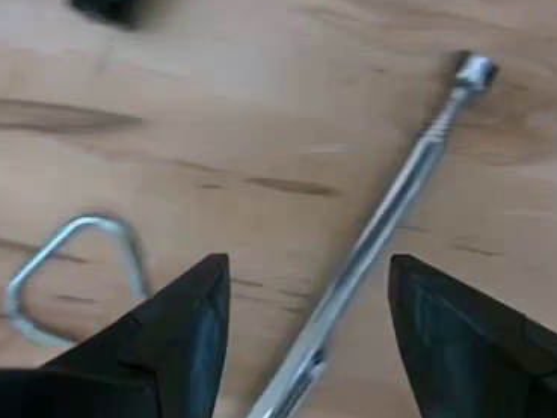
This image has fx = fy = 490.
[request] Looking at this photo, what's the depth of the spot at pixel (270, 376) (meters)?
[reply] about 0.148 m
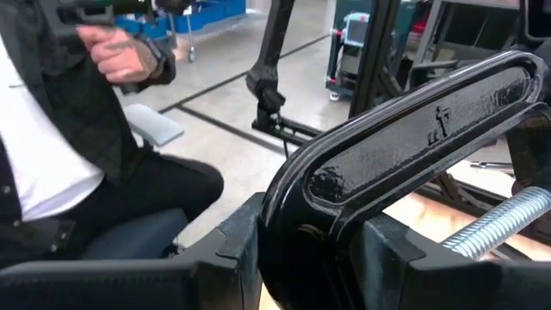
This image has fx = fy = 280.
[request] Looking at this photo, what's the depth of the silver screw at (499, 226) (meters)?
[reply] about 0.104 m
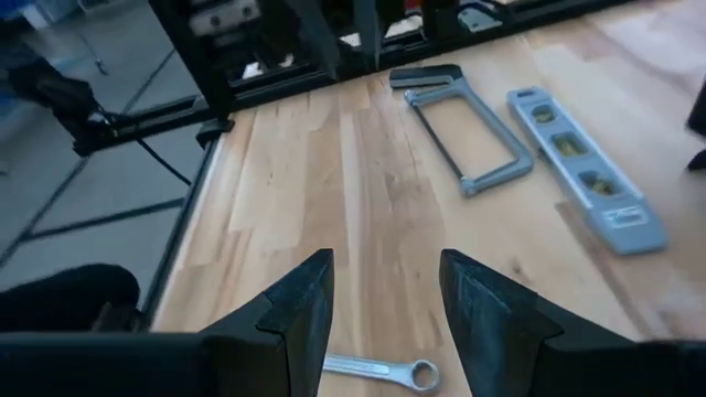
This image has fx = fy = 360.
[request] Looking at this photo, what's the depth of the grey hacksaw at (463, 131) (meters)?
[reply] about 0.394 m
